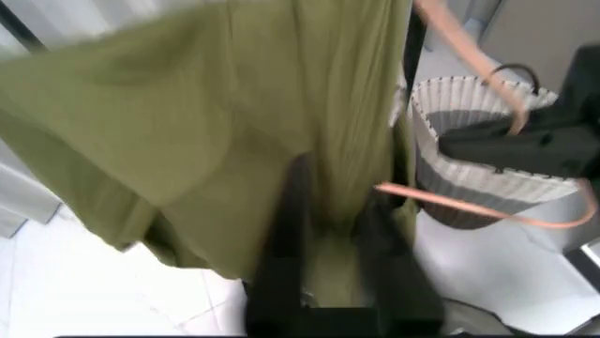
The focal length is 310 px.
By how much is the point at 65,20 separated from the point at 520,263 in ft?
5.812

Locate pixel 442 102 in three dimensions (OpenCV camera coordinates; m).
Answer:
(0.510, -0.239, 1.073)

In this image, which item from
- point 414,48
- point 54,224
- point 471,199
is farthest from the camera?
point 54,224

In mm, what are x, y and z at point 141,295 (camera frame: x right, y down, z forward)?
(-650, 514, 1232)

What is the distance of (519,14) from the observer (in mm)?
1464

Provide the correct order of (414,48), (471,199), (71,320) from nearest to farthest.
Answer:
(414,48) < (471,199) < (71,320)

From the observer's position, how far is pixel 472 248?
1145 mm

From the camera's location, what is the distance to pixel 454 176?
0.903m

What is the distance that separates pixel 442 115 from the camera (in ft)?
3.664

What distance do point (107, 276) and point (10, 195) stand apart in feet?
1.835

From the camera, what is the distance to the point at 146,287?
49.01 inches

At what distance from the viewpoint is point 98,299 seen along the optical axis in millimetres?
1244

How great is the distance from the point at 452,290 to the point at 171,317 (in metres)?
1.061

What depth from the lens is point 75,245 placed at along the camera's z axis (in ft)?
4.564

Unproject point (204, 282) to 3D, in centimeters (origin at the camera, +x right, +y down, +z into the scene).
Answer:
(-38.4, 45.6, 122.7)

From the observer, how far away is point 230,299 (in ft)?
3.855

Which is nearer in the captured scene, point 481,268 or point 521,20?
point 481,268

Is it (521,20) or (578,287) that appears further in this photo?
(521,20)

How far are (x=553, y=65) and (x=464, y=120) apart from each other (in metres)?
0.746

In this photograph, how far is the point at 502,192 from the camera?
0.865m

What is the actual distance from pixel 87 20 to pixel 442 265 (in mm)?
1505

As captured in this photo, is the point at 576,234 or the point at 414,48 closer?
the point at 414,48

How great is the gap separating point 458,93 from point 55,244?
1835mm
